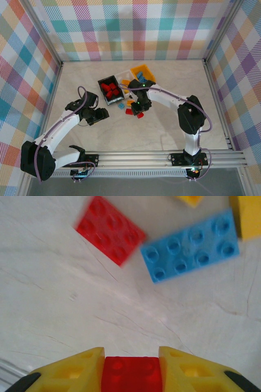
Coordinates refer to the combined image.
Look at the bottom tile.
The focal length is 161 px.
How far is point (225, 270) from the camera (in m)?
0.133
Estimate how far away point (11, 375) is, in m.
0.253
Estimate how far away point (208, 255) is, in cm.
11.0
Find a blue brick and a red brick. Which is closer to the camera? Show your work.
Blue brick: at (191, 246), depth ≈ 11.2 cm
Red brick: at (131, 373), depth ≈ 7.8 cm
Depths: 7.8 < 11.2
Closer: red brick
